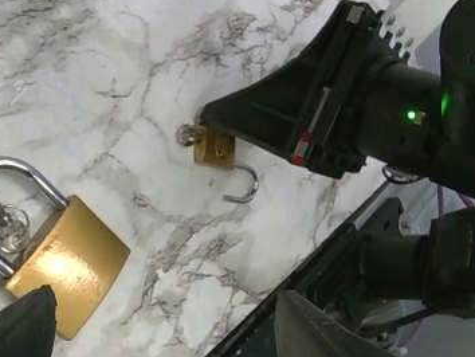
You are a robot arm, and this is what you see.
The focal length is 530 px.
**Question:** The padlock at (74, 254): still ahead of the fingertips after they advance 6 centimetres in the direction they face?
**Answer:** Yes.

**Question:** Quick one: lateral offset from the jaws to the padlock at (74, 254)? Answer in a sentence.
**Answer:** The left/right gap between the gripper fingers and the padlock at (74, 254) measures 5.6 centimetres left.

